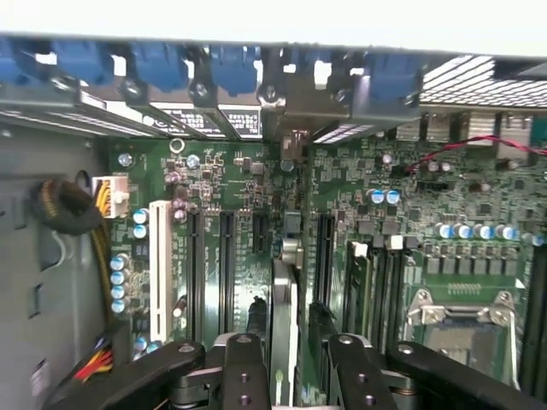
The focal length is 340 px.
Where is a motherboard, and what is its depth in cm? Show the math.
Location: (408, 247)
Endpoints: (113, 276), (531, 259)
Size in the image = sqrt((531 - 113)**2 + (276 - 259)**2) = 418 px
Real size ~ 27.0 cm
Distance = focal length * real size / size in the image = 340 * 27.0 / 418 = 22.0 cm
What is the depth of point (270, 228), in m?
0.214
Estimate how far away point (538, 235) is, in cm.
21.7
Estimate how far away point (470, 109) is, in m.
0.176
